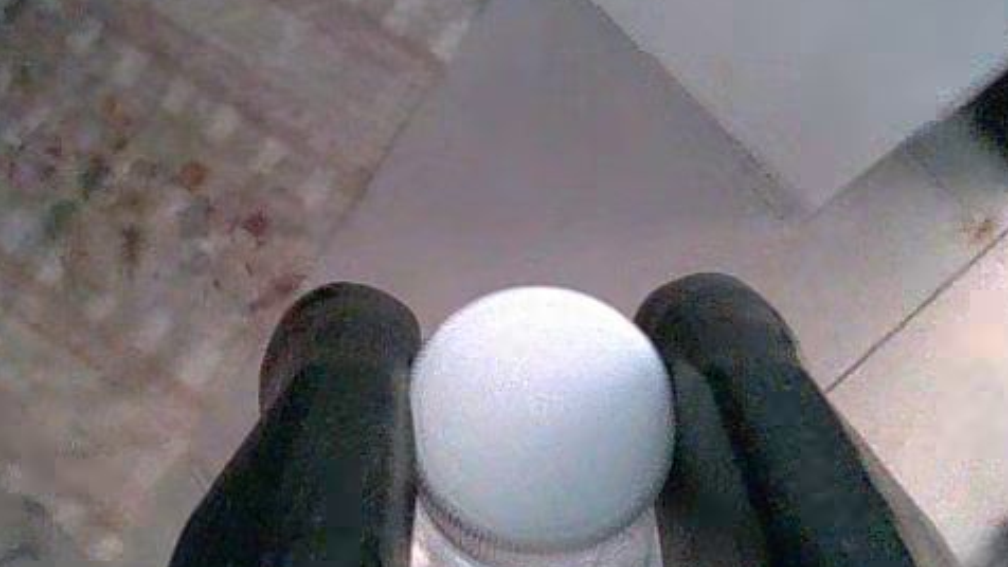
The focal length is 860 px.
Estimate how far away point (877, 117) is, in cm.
48.2
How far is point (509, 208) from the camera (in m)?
0.674
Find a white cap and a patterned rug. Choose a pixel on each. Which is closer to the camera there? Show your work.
White cap: pixel (538, 390), depth ≈ 8.5 cm
Patterned rug: pixel (96, 214), depth ≈ 70.3 cm
Depths: 8.5 < 70.3
Answer: white cap
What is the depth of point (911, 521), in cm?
6.2
